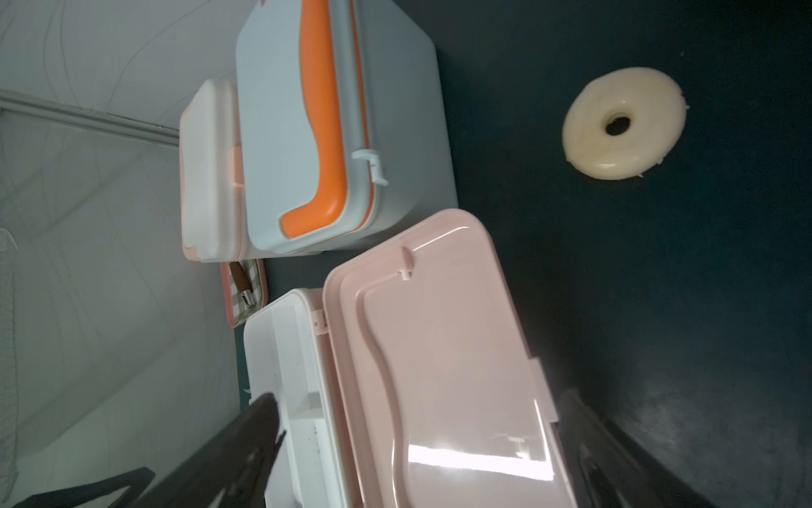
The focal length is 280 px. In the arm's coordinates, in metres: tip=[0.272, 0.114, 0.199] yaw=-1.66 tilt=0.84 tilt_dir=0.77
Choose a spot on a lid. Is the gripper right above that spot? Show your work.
Lid: pixel (446, 392)
Spot straight below the gripper: (520, 346)
Offset right in the picture: about -0.055 m
Offset up in the picture: about -0.042 m
Picture right, in the arm's axes = (cos(yaw), sin(yaw)) = (cos(-1.66), sin(-1.66)) = (-0.089, -0.996)
Picture up, in the arm's axes = (-sin(yaw), cos(yaw)) = (0.996, -0.089)
Move = offset right * picture right + offset up * picture up = -0.055 * (-0.089, -0.996) + (-0.042) * (0.996, -0.089) = (-0.037, 0.059) m
Target = tip + move = (0.272, 0.114) + (-0.037, 0.059) = (0.235, 0.173) m
Distance to move = sqrt((-0.037)^2 + 0.059^2) = 0.070 m
Lined up (within 0.02 m)? 0.070 >= 0.02, so no
